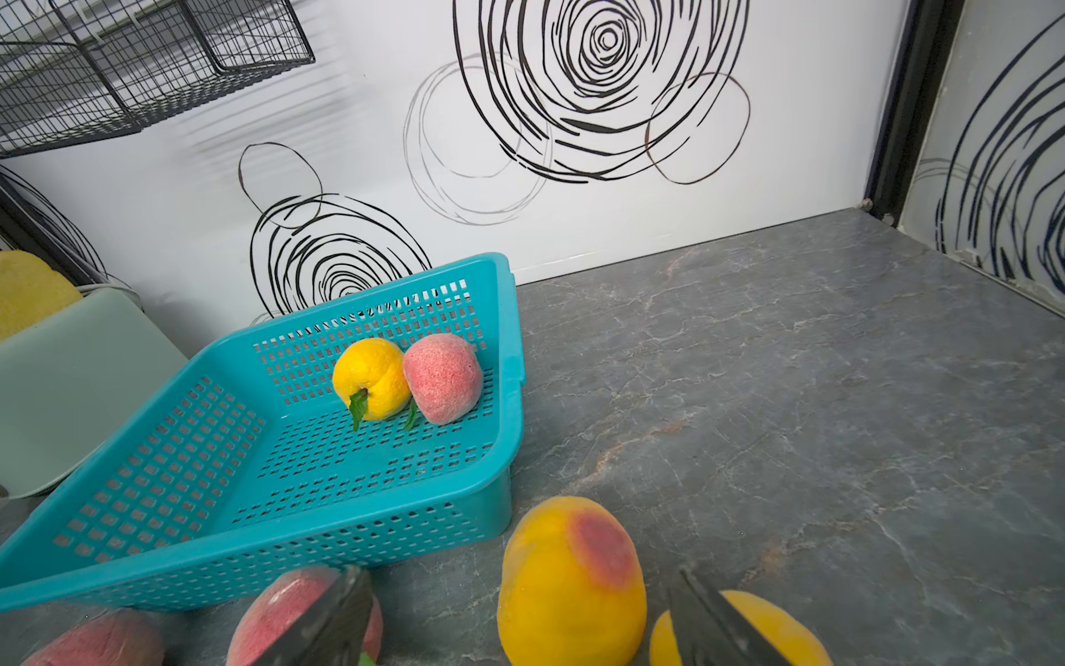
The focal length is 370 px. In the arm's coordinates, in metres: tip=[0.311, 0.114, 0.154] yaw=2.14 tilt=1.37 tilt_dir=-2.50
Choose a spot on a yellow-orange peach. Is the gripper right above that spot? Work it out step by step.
Yellow-orange peach: pixel (570, 581)
Spot straight below the gripper: (600, 653)
Error right in the picture ≈ -0.007 m
Error up in the picture ≈ 0.021 m
Picture right, in the arm's axes = (cos(yaw), sin(yaw)) = (cos(2.14), sin(2.14)) = (-0.539, 0.842)
Picture up, in the arm's axes = (-sin(yaw), cos(yaw)) = (-0.842, -0.539)
Move = error right × picture right + error up × picture up = -0.007 × (-0.539, 0.842) + 0.021 × (-0.842, -0.539) = (-0.014, -0.017) m
Target = tip + move = (0.311, 0.114) + (-0.014, -0.017) = (0.297, 0.097) m
Length of the move = √((-0.014)² + (-0.017)²) = 0.022 m
Lined up (within 0.02 m)? 0.022 ≥ 0.02, so no
